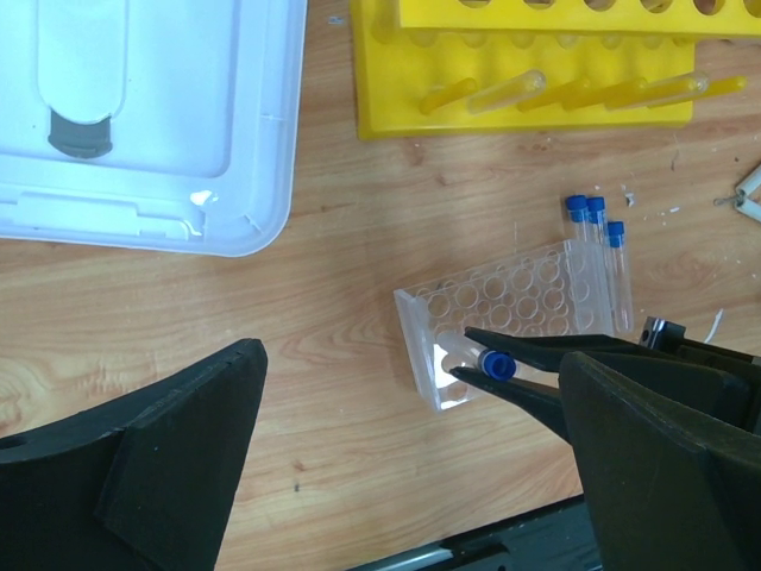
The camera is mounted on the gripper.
Estimate the straight-line distance from the gripper tips to the glossy yellow rack at (471,66). (Unit: m)
0.222 meters.
Estimate the straight-line distance from the gripper tips to the bright blue cap at (496,362). (Unit: m)
0.098 meters.
